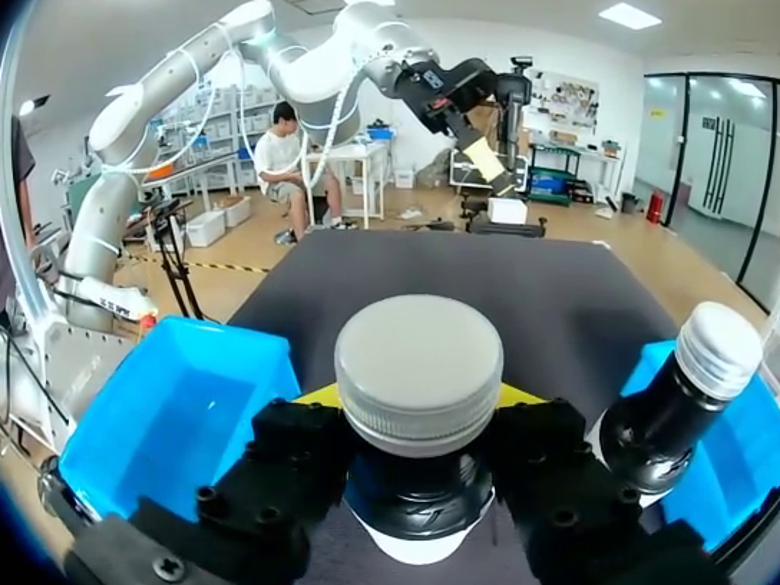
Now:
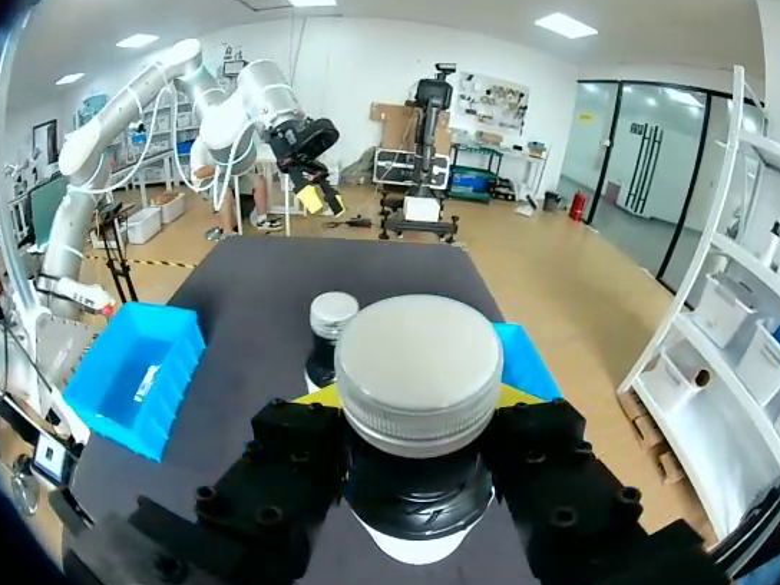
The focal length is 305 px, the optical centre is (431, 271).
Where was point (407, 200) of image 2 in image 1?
[492, 201]
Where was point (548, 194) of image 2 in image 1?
[625, 195]
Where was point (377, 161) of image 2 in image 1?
[454, 163]
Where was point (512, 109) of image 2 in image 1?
[584, 107]
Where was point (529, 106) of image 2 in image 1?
[600, 104]
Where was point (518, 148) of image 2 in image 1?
[592, 147]
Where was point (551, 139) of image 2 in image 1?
[624, 138]
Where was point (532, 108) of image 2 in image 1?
[603, 105]
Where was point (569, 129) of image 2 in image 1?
[640, 127]
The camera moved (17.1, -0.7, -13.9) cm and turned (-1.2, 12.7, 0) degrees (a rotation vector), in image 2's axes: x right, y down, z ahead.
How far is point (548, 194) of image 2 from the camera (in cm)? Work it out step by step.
In image 1: (625, 195)
Lens distortion: too large to triangulate
Depth by eye: about 439.2 cm
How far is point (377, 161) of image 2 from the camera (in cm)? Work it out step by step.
In image 1: (454, 163)
Lens distortion: small
Without the rotation = (454, 163) rotated by (1.2, -12.7, 0) degrees = (386, 155)
Shift in x = 386 - 377 = 9 px, too small to triangulate
Depth by eye: about 356.0 cm
